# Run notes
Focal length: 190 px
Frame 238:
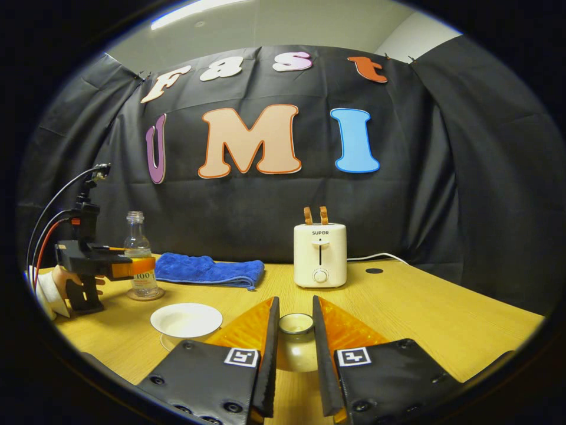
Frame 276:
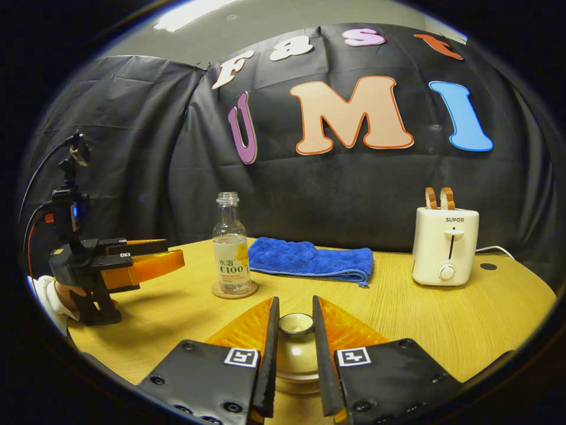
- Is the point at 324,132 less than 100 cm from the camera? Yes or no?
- Yes.
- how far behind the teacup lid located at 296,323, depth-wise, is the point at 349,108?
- Approx. 39.4 cm.
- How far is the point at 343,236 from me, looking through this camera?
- Approx. 61.1 cm.
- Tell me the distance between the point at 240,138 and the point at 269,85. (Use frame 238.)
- Approx. 33.3 cm.
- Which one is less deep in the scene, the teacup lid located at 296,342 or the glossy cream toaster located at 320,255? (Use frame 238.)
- The teacup lid.
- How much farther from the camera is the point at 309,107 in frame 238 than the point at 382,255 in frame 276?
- 11.0 cm.
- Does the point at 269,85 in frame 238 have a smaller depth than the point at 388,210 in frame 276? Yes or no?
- No.
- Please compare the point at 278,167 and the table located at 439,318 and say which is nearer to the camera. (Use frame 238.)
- The table located at 439,318.
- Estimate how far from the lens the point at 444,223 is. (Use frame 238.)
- Approx. 53.5 cm.
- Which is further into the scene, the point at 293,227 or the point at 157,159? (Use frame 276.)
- The point at 157,159.
